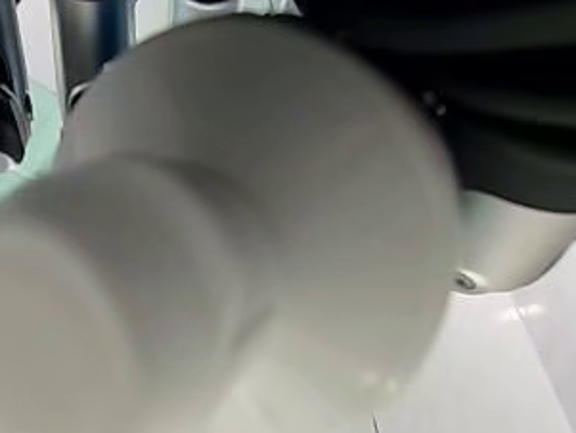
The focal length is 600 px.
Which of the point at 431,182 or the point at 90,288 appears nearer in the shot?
the point at 90,288

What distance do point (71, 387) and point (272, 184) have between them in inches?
1.40

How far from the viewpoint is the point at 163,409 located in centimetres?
6.2

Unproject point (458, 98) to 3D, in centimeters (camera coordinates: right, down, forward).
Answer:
(2.1, -1.5, 8.4)

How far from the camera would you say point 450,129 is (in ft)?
0.292

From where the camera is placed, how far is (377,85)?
8.3 cm

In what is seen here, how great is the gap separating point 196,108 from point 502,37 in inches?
1.53

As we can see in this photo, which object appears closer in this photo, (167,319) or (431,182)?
(167,319)

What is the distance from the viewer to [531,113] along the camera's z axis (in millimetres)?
79

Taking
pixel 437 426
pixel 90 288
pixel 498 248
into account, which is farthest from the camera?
pixel 437 426

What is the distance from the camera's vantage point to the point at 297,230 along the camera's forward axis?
3.03 inches

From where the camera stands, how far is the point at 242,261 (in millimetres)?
73

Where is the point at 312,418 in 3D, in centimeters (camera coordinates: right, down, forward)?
(0.3, 3.1, 9.2)

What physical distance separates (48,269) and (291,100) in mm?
40

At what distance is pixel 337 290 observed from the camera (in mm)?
85

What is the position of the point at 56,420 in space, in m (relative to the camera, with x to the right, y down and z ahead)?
(-0.025, 0.022, 0.061)

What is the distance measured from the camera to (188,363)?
6.5 cm

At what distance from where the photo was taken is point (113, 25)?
12.3 centimetres

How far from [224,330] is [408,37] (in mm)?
42

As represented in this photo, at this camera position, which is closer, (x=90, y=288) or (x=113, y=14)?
(x=90, y=288)

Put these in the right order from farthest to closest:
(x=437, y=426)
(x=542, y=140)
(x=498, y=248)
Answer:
(x=437, y=426) > (x=498, y=248) > (x=542, y=140)

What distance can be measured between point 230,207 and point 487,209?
0.145 ft
